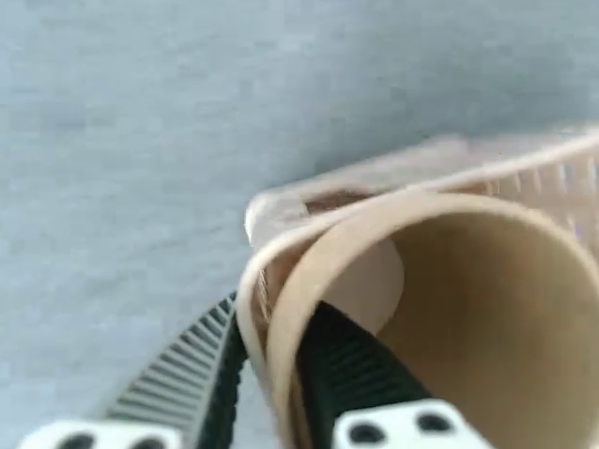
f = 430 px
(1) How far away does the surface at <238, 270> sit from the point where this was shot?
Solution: It's 25.9 cm away.
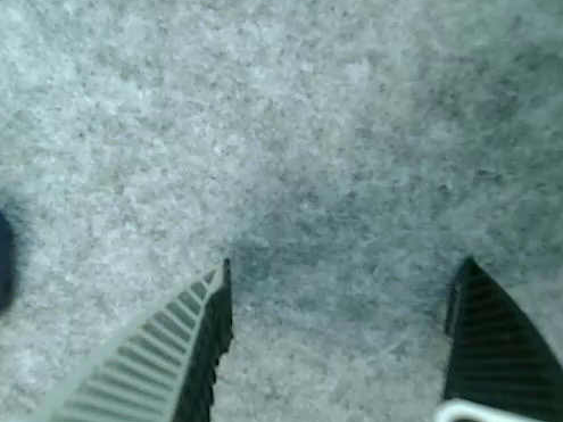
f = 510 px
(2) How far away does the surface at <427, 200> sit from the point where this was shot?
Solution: It's 13.7 cm away.
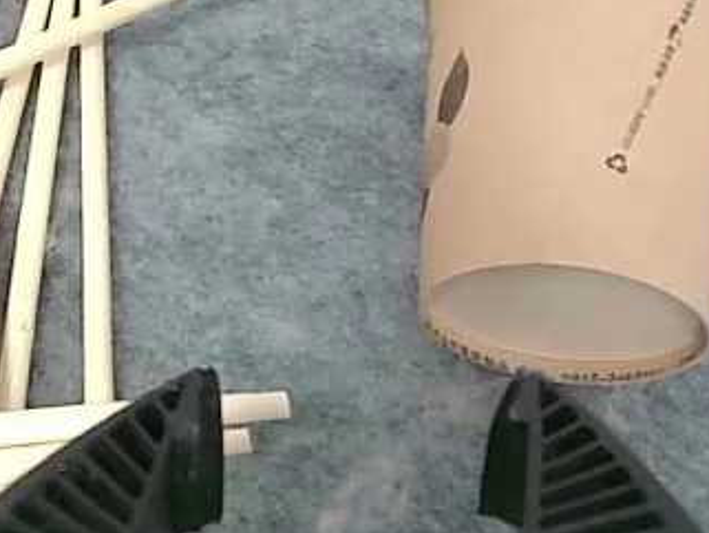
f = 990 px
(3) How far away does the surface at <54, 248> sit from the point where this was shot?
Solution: It's 19.9 cm away.
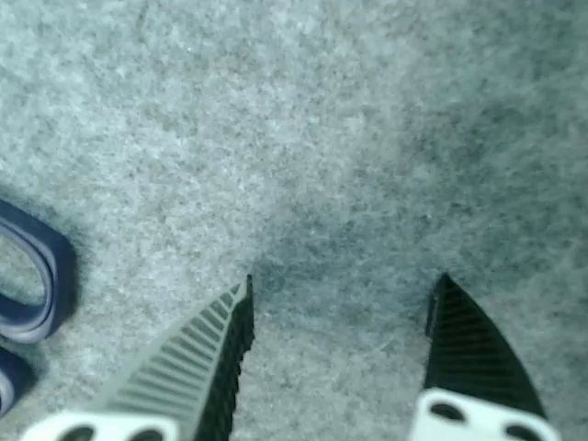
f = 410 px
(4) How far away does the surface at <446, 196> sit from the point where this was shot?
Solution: It's 13.3 cm away.
